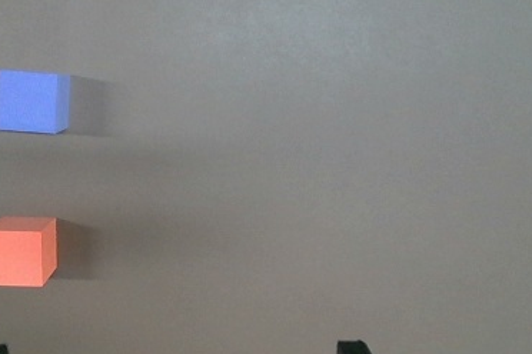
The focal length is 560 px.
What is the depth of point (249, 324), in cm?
65.3
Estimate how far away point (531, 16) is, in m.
0.604
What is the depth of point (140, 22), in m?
0.601
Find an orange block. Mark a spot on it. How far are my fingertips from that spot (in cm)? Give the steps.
Where the fingertips would meet: at (174, 351), depth ≈ 16.4 cm
Orange block: at (17, 251), depth ≈ 57.6 cm
Ahead = object depth - fingertip depth = 57.6 - 16.4 = 41.2 cm
Right of the fingertips ≈ -19.1 cm
Down from the fingertips ≈ 4.6 cm
Distance = sqrt(ahead^2 + right^2 + down^2) = sqrt(41.2^2 + (-19.1)^2 + 4.6^2) = 45.6 cm
